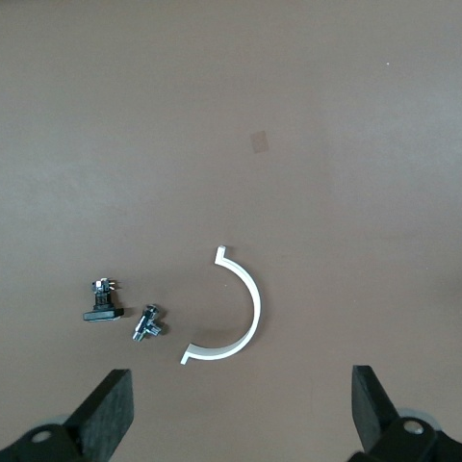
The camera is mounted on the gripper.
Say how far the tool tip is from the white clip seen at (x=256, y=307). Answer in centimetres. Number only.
40.8

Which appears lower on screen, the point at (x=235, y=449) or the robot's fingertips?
the point at (x=235, y=449)

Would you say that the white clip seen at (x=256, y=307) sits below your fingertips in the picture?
no

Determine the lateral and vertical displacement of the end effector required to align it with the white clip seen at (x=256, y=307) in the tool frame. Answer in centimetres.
0.7 to the left / 8.3 down

